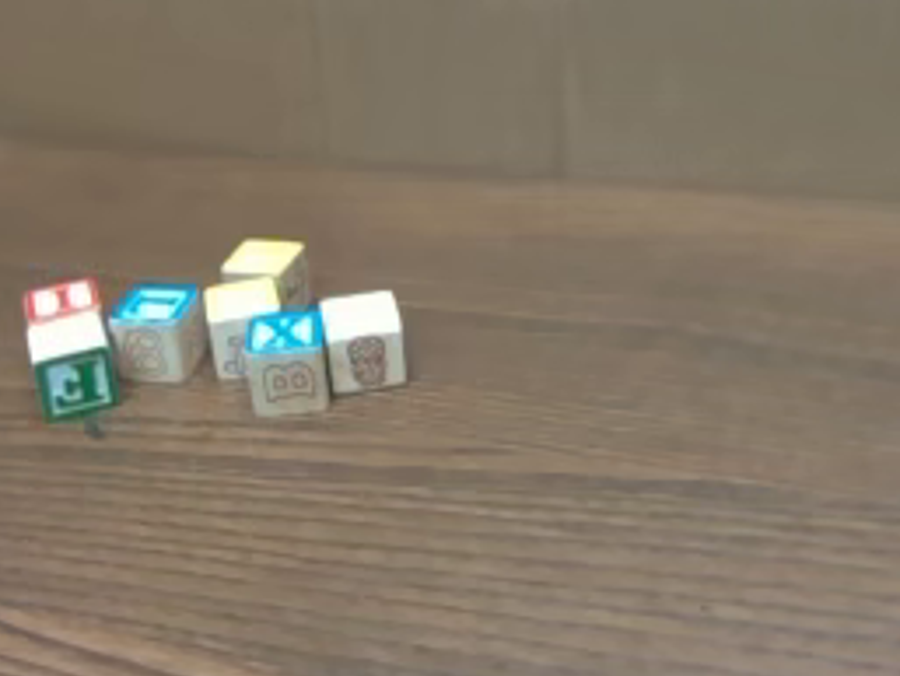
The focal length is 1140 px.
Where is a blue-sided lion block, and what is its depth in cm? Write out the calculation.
Position in the image: (285, 345)
Edges: (282, 314), (290, 415)
Size in pixels = √((290 − 282)² + (415 − 314)²) = 101 px
Physical size ≈ 4.0 cm
Distance from the camera = focal length × physical size ÷ size in pixels = 1140 × 4.0 ÷ 101 = 45.1 cm
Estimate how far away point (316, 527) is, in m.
0.395
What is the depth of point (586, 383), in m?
0.466
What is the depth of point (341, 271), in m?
0.572
